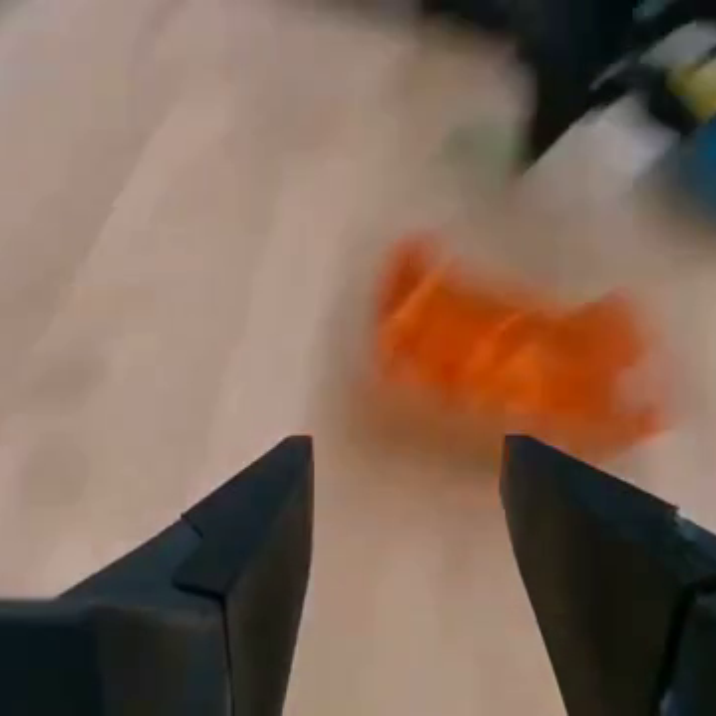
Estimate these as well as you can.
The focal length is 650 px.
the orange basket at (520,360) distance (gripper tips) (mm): 248
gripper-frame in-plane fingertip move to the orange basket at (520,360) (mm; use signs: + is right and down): 79, 60
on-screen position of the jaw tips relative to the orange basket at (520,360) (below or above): below
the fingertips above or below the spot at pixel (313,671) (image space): above
